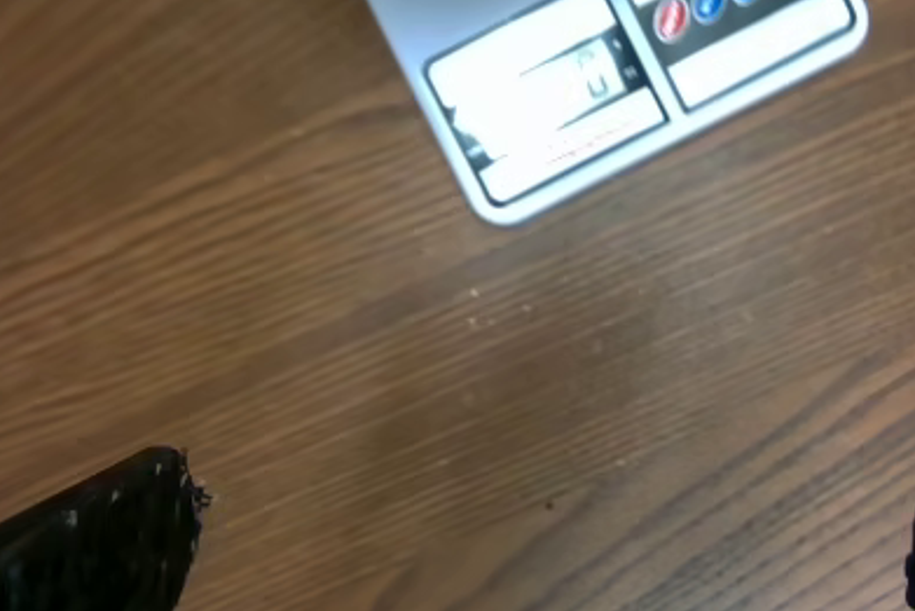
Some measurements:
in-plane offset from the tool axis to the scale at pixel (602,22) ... Right: 0.013 m; up: 0.020 m.
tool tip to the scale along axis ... 0.192 m.
